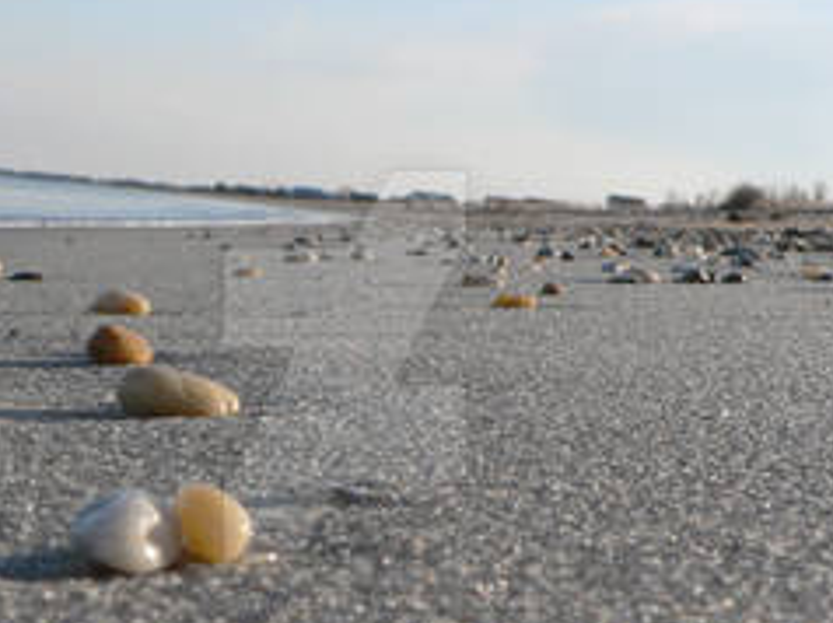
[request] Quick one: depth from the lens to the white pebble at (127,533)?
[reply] Maybe 36.9 centimetres.
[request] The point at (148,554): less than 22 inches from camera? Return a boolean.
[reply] True
